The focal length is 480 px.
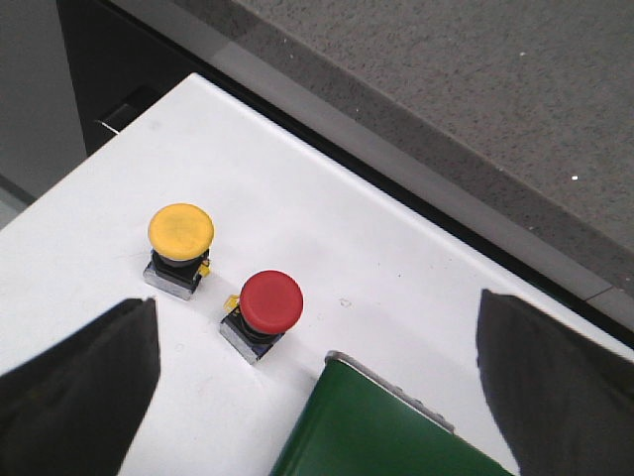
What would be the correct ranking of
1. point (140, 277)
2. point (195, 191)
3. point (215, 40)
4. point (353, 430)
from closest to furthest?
point (353, 430)
point (140, 277)
point (195, 191)
point (215, 40)

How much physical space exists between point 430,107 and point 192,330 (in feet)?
0.798

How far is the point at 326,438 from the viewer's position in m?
0.261

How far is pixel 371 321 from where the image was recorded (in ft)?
1.238

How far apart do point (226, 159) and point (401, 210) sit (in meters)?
0.164

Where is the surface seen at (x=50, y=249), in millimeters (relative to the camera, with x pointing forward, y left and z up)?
(340, 186, -23)

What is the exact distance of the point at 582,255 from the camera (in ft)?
1.257

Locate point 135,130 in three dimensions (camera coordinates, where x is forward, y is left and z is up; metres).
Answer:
(0.411, 0.154, 0.072)

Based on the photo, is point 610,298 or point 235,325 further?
point 610,298

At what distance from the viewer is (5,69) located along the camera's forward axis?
666 mm

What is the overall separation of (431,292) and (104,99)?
443mm

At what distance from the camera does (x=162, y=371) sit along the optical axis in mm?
321

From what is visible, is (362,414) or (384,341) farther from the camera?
(384,341)

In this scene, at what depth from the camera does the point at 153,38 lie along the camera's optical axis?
0.469m

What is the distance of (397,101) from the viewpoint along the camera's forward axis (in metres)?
0.374

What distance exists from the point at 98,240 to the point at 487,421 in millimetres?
313

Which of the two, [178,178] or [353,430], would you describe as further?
[178,178]

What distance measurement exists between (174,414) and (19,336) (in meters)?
0.109

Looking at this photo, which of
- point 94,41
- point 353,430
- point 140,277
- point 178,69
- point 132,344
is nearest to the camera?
point 132,344

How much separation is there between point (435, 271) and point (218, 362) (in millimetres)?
197

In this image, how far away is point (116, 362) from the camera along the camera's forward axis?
86mm

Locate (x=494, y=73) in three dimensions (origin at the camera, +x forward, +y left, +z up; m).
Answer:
(0.424, -0.154, 0.123)

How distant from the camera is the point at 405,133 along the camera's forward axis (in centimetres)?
38.8
